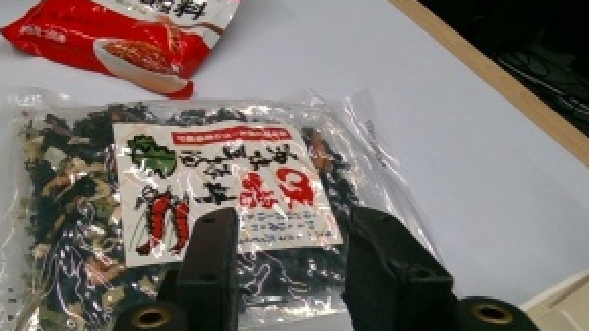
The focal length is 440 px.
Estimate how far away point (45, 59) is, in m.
0.331
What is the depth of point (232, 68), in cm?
36.3
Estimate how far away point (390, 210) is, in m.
0.287
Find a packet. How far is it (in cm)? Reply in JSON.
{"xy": [131, 25], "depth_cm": 34.7}
